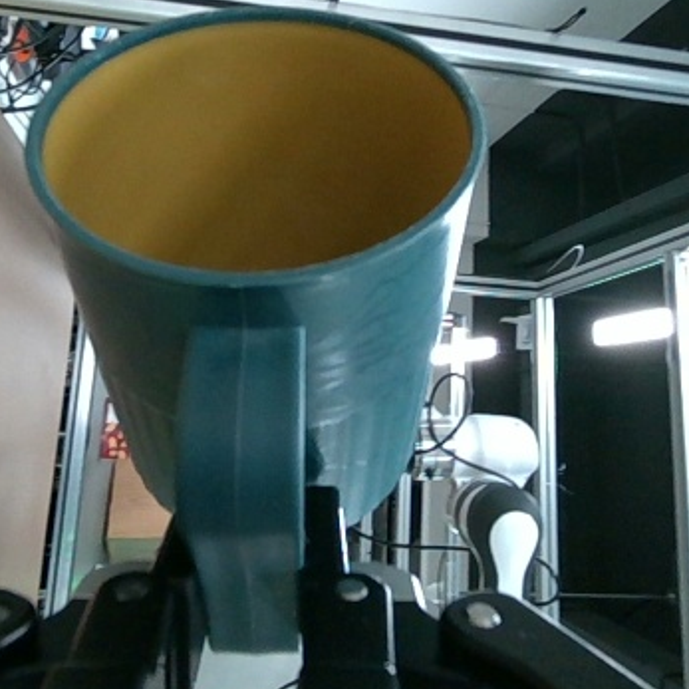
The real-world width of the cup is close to 3 inches.
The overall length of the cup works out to 4 inches.
